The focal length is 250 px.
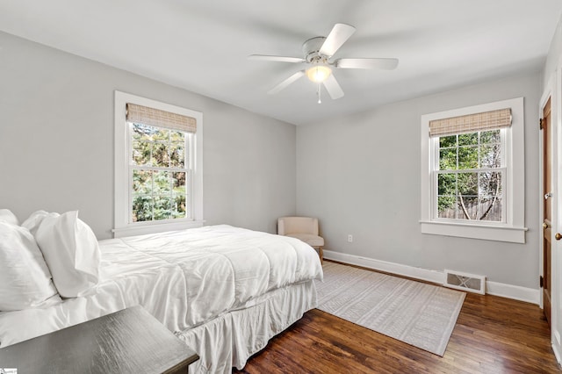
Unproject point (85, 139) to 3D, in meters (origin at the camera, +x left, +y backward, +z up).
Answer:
(1.92, -2.46, 0.47)

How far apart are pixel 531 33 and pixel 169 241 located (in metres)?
3.61

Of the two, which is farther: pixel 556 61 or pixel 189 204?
pixel 189 204

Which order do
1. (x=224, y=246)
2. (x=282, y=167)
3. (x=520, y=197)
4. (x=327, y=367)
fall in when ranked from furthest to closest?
(x=282, y=167), (x=520, y=197), (x=224, y=246), (x=327, y=367)

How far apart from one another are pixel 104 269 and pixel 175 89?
2.37m

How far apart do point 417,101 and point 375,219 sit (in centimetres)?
181

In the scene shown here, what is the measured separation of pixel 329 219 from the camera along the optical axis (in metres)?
4.47

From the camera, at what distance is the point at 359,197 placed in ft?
13.4

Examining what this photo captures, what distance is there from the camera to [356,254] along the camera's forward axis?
13.4ft

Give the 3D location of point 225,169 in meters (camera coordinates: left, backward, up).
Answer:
(0.83, -3.73, 0.25)

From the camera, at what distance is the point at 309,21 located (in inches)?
75.3

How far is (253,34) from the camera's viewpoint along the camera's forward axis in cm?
210

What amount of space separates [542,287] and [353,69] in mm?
3041

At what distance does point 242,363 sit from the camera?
1.76 m

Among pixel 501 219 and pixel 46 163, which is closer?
pixel 46 163

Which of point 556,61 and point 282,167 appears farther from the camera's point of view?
point 282,167

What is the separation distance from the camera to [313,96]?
11.3 ft

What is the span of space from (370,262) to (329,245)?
77 centimetres

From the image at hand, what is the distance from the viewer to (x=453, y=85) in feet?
10.2

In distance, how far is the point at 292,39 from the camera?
84.4 inches

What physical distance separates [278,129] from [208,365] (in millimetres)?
3746

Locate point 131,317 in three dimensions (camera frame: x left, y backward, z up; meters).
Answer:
(0.50, -0.84, -0.44)

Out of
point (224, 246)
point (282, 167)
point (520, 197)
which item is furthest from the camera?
point (282, 167)
